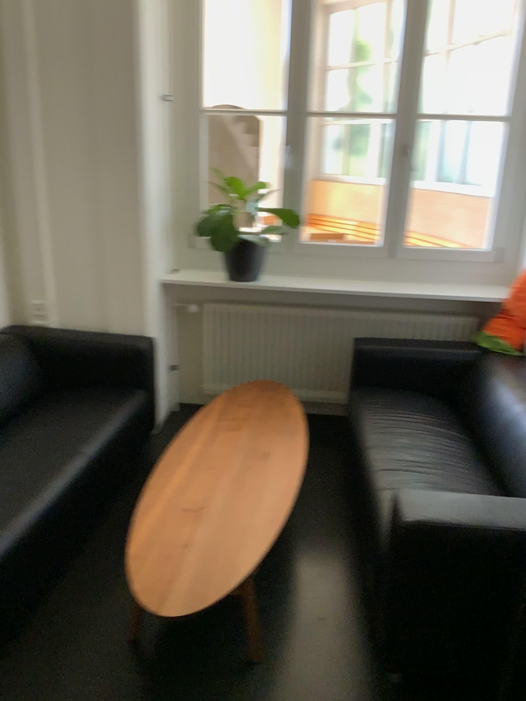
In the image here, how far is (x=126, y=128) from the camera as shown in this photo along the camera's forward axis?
2.94 meters

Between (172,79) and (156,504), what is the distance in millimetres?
2499

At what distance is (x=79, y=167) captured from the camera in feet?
9.97

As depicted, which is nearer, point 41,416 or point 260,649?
point 260,649

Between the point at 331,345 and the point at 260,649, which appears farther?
the point at 331,345

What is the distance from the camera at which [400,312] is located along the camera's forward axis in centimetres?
342

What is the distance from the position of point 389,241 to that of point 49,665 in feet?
8.93

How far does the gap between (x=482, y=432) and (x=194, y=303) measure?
5.96ft

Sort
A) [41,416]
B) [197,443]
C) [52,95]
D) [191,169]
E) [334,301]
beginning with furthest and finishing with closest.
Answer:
[191,169], [334,301], [52,95], [41,416], [197,443]

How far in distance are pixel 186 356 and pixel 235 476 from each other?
1531 mm

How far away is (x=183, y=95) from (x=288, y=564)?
8.76ft

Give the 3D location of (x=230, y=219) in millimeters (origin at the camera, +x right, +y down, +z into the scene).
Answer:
(-179, -695, 3289)

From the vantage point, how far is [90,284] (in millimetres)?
3227

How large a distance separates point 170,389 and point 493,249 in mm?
2163

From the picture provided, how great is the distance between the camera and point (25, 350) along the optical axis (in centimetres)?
294

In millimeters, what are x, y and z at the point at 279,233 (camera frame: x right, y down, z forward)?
(102, -640, 3402)

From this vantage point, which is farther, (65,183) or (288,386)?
(288,386)

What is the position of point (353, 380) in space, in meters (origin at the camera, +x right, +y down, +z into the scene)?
(0.50, 0.21, 3.17)

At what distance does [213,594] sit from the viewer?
170cm

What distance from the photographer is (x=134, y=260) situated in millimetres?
3145

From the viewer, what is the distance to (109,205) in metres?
3.07

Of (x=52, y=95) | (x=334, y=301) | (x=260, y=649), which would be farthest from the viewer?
(x=334, y=301)

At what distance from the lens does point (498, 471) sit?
7.63ft
